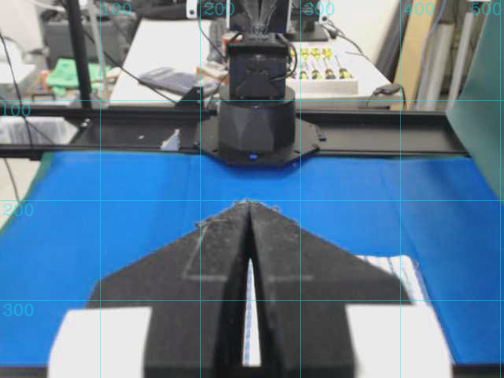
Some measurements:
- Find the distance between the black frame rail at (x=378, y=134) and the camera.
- approx. 899 mm
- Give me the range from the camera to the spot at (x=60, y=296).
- approx. 542 mm
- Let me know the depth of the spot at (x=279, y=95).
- approx. 767 mm
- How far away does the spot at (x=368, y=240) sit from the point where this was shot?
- approx. 627 mm
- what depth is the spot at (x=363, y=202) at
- approx. 703 mm
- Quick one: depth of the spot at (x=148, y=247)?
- approx. 615 mm
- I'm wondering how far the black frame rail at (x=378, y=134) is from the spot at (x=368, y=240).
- approx. 327 mm
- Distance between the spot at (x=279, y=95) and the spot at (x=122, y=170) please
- approx. 265 mm
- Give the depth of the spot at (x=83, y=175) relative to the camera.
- approx. 769 mm
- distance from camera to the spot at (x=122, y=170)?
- approx. 781 mm
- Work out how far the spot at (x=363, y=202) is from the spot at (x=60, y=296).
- approx. 404 mm
